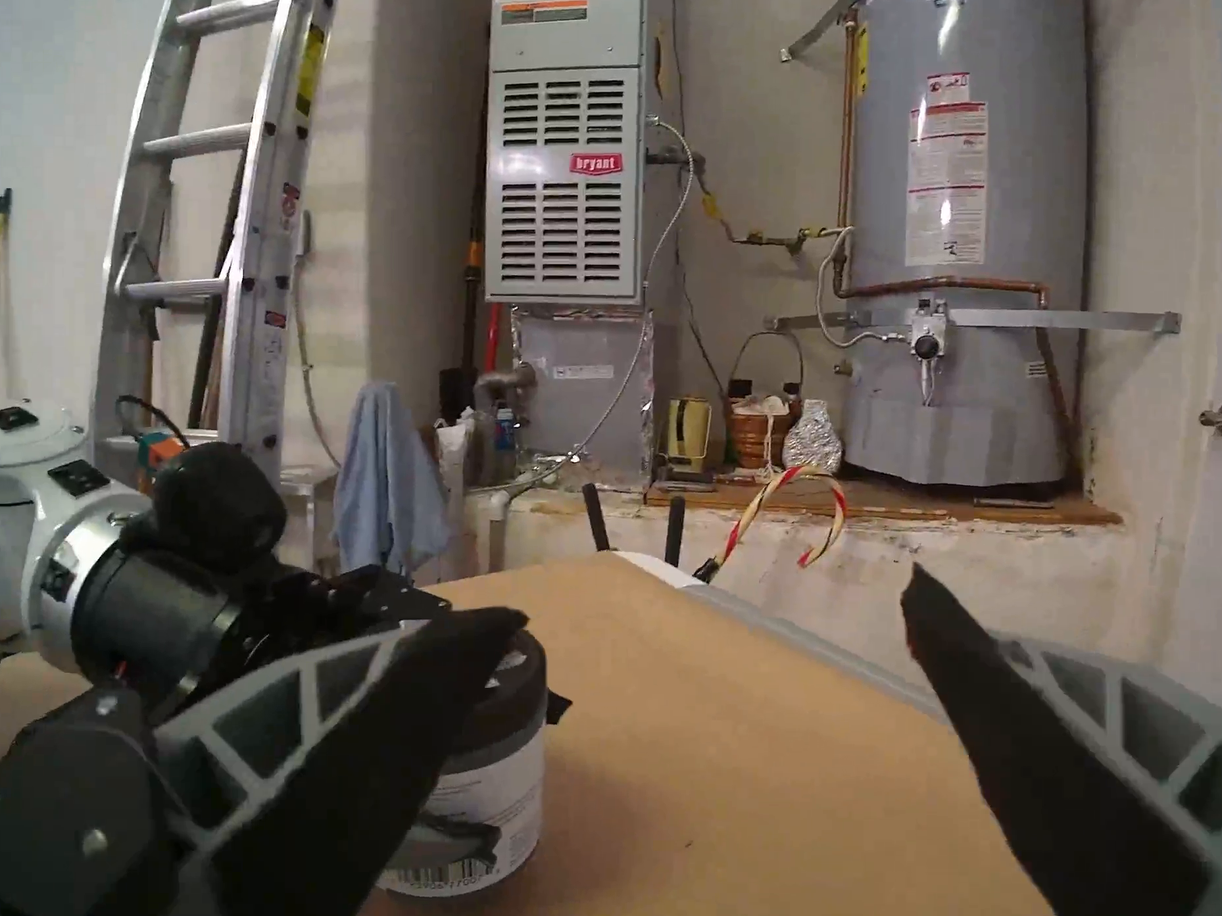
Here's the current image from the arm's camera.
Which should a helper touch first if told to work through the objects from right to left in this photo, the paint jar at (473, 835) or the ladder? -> the paint jar
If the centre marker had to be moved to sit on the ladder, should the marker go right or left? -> left
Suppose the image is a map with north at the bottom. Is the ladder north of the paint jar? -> no
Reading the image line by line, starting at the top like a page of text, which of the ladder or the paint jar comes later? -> the paint jar
